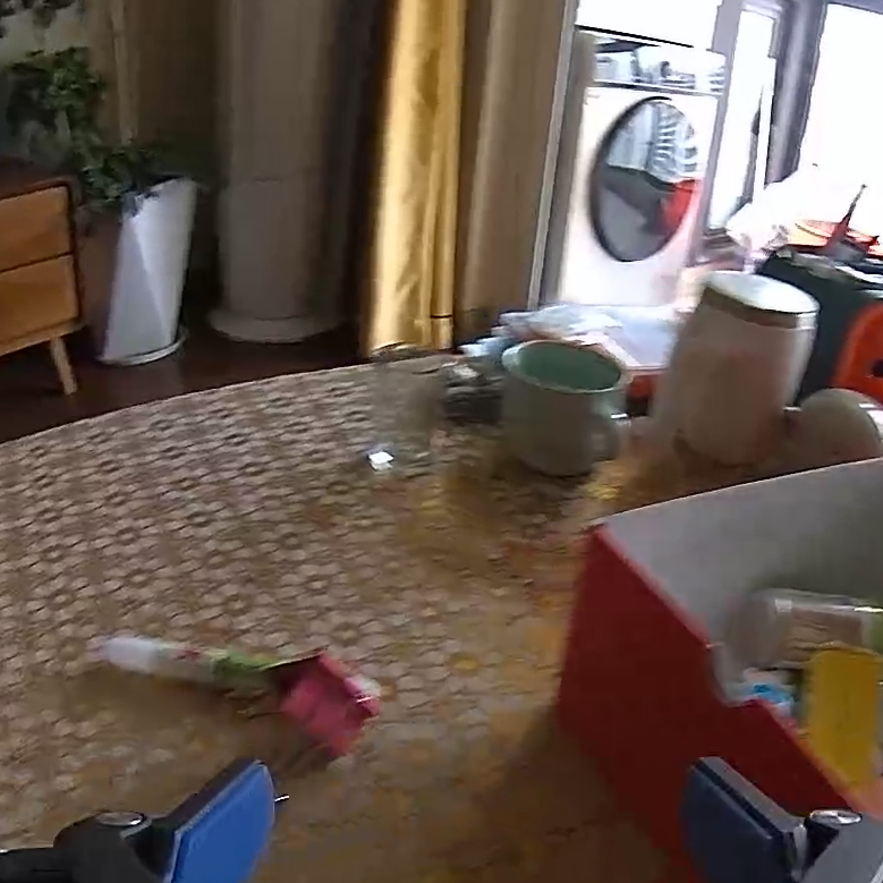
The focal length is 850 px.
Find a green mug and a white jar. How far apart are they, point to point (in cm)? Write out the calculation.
Green mug: pixel (560, 395), depth: about 55.2 cm
White jar: pixel (749, 333), depth: about 56.9 cm
Offset in the image plane: about 14.9 cm
Depth offset = 56.9 - 55.2 = 1.7 cm
Straight-line distance = sqrt(offset in the image plane^2 + depth offset^2) = sqrt(14.9^2 + 1.7^2) = 15.0 cm
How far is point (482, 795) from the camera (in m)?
0.377
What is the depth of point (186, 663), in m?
0.402
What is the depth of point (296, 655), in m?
0.437
